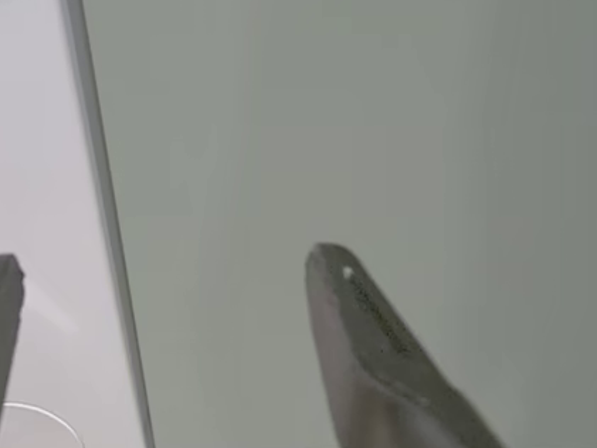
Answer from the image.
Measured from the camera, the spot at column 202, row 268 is 47.6 centimeters away.
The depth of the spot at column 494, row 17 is 39.0 centimeters.
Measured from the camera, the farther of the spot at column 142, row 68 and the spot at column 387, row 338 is the spot at column 142, row 68.
